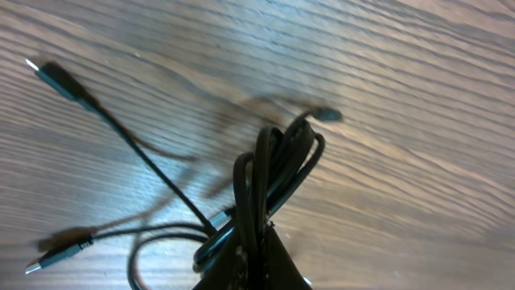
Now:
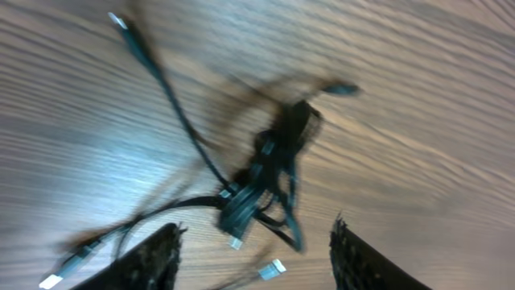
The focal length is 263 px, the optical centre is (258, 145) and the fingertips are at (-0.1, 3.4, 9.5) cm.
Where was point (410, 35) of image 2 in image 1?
[450, 57]
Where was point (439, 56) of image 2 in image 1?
[483, 78]
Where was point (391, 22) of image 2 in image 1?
[429, 45]
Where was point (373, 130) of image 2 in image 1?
[410, 153]
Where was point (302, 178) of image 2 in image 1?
[334, 201]
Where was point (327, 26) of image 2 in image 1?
[361, 49]
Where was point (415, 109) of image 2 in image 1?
[457, 132]
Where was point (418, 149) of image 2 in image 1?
[461, 175]
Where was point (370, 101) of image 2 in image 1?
[407, 124]
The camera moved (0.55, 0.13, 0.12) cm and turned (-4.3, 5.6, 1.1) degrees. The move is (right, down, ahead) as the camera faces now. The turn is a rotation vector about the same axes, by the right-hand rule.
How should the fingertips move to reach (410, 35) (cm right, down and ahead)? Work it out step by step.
Match in image 1: (450, 57)
Lens distortion: small
Without the rotation = (450, 57) rotated by (4.3, -5.6, -1.1) degrees = (416, 37)
Parallax in x = 416 - 410 = 6 px, too small to triangulate
Depth by eye ≈ 20.7 cm
Right of the camera ≈ 12.2 cm
Down from the camera ≈ -8.7 cm
From the fingertips = (right, down, depth) - fingertips = (12.2, -8.7, 20.7) - (-0.1, 3.4, 9.5) = (12.3, -12.1, 11.2) cm
Is that point where the fingertips would close? no
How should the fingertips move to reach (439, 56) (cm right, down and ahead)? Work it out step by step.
Match in image 1: (483, 78)
Lens distortion: small
Without the rotation = (483, 78) rotated by (4.3, -5.6, -1.1) degrees = (445, 58)
Parallax in x = 445 - 439 = 6 px, too small to triangulate
Depth by eye ≈ 22.4 cm
Right of the camera ≈ 15.7 cm
Down from the camera ≈ -7.7 cm
From the fingertips = (right, down, depth) - fingertips = (15.7, -7.7, 22.4) - (-0.1, 3.4, 9.5) = (15.8, -11.1, 12.9) cm
Is that point where the fingertips would close? no
